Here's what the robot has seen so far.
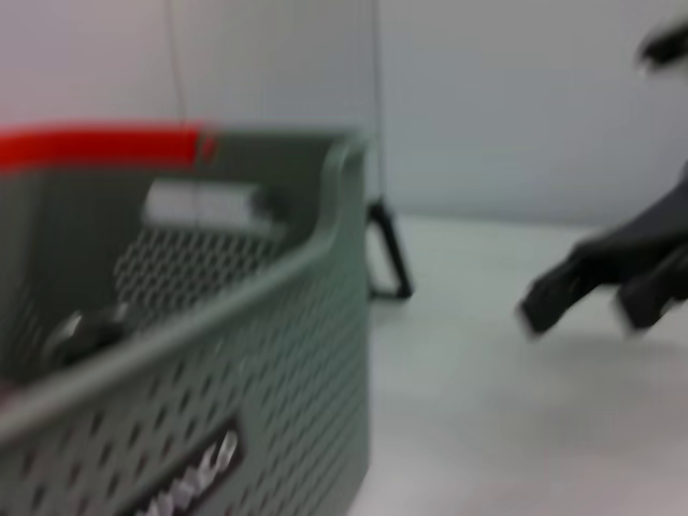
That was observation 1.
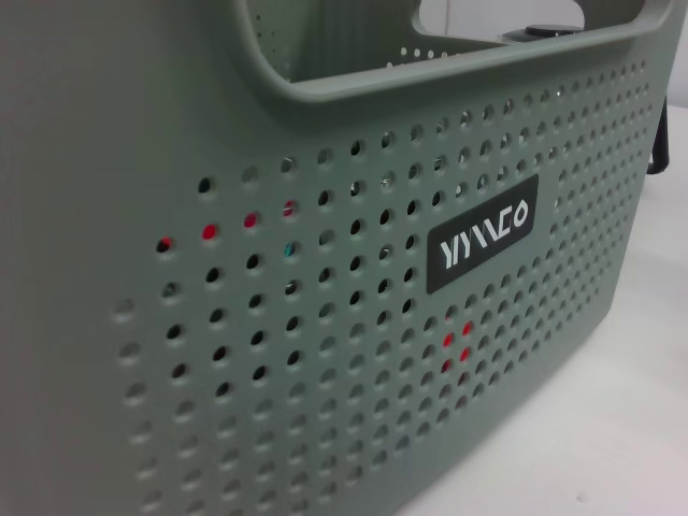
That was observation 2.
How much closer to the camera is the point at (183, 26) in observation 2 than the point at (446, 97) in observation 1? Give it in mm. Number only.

740

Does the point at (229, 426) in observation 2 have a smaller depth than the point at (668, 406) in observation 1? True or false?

True.

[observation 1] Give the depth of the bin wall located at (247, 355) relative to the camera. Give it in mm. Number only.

224

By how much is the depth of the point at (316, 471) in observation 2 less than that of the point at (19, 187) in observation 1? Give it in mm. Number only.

220

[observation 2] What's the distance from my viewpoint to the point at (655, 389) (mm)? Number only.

302

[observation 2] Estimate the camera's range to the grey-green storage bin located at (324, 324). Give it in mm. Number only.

168

